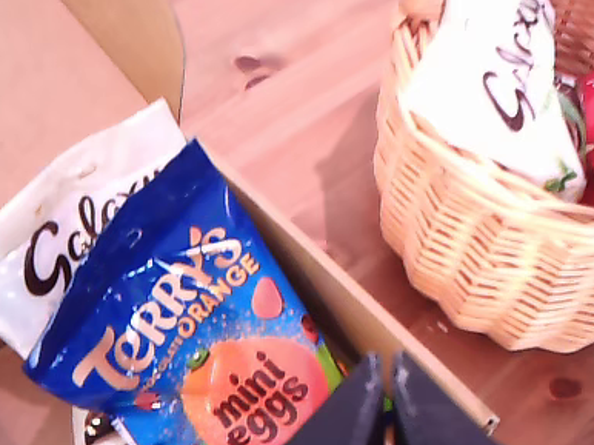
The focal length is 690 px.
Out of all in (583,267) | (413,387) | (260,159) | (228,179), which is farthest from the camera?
(260,159)

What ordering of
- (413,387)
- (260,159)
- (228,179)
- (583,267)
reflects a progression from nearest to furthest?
(413,387)
(583,267)
(228,179)
(260,159)

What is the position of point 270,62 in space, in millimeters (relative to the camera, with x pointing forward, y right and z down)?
(461, -17, -105)

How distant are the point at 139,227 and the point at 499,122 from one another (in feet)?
0.49

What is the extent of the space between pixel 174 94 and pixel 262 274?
0.10 meters

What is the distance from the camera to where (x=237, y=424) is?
30.2 centimetres

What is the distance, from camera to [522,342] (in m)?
0.33

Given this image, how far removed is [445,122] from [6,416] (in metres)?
0.24

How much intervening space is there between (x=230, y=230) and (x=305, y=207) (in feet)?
0.34

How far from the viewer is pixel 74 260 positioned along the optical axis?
1.035ft

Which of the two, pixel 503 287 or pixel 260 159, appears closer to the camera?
pixel 503 287

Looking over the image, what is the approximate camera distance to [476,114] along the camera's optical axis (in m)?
0.28

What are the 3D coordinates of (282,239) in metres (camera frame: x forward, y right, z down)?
(0.319, -0.007, 0.008)

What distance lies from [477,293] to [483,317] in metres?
0.02

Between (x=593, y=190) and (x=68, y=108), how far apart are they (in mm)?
250

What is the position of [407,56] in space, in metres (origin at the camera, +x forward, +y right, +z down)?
(0.295, 0.047, -0.071)

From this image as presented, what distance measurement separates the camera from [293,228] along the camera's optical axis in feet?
1.02

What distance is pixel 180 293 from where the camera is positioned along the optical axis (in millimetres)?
295

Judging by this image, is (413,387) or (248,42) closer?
(413,387)

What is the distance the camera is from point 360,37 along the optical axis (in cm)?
47.5

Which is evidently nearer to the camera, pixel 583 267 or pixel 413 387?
pixel 413 387

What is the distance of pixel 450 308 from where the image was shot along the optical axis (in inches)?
13.09

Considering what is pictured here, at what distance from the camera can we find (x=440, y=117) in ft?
0.90
